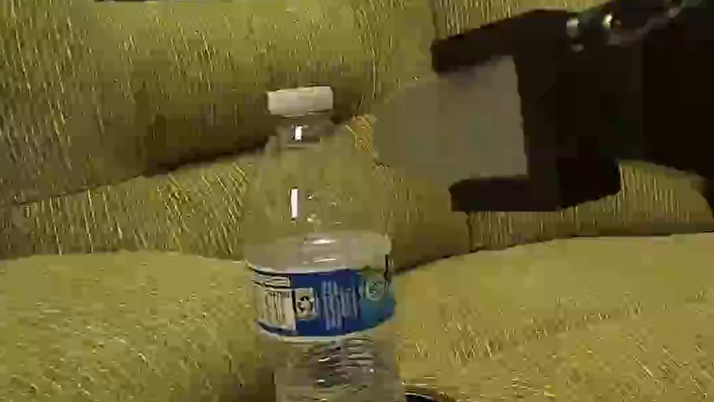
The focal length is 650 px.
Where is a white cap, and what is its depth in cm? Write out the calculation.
Pixel: (305, 100)
Endpoints: (267, 104), (333, 97)
Size in the image = sqrt((333 - 267)**2 + (104 - 97)**2) = 66 px
Physical size ~ 2.8 cm
Distance = focal length * physical size / size in the image = 650 * 2.8 / 66 = 27.6 cm
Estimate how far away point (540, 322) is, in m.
0.643
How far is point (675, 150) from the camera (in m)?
0.131
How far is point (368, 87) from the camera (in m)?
0.860
